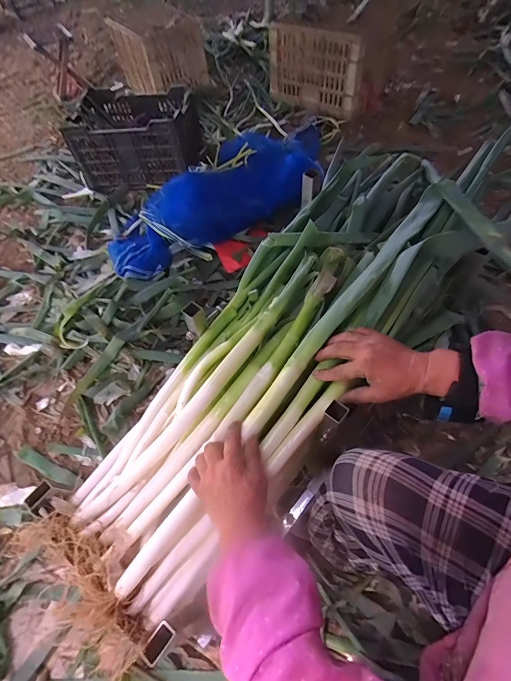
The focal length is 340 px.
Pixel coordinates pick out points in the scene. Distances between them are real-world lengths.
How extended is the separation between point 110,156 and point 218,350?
1.257 meters

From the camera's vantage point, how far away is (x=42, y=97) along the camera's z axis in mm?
2246

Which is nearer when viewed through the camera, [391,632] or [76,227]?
[391,632]

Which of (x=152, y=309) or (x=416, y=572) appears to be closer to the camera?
(x=416, y=572)

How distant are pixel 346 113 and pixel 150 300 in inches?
60.33

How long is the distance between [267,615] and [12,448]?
0.879 metres

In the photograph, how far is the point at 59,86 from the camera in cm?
212.8

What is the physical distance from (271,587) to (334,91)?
209.1 centimetres

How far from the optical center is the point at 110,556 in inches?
17.31

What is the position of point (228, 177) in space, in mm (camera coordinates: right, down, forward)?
(-100, -626, 1382)

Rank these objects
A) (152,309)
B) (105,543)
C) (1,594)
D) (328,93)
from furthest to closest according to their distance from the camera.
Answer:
(328,93), (152,309), (1,594), (105,543)

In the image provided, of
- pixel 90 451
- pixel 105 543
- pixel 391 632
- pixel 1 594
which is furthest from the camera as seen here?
pixel 90 451

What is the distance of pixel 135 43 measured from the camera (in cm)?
184.2

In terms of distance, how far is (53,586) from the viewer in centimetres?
71.7

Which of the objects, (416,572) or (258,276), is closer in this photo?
(416,572)

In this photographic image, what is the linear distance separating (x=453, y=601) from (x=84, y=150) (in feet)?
5.651

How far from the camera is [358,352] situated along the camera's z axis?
0.448 metres

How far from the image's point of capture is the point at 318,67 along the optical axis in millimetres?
1712

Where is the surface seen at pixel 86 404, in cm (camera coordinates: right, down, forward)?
(-46.4, 18.0, 95.3)

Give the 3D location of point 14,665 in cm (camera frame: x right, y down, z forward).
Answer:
(-46.1, 62.4, 63.4)

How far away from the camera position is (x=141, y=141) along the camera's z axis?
4.511 feet

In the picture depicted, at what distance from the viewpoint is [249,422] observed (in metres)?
0.481

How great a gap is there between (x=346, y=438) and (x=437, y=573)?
0.541m
